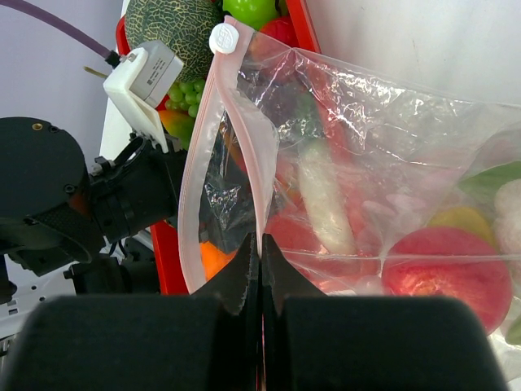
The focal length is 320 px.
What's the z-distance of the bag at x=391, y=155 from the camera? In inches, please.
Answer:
13 in
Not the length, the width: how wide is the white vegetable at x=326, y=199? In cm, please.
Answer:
4 cm
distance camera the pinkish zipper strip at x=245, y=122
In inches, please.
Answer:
6 in
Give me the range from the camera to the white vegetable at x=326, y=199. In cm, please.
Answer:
33 cm
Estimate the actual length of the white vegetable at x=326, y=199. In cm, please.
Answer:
11 cm
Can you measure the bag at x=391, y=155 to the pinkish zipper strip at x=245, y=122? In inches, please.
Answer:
8 in
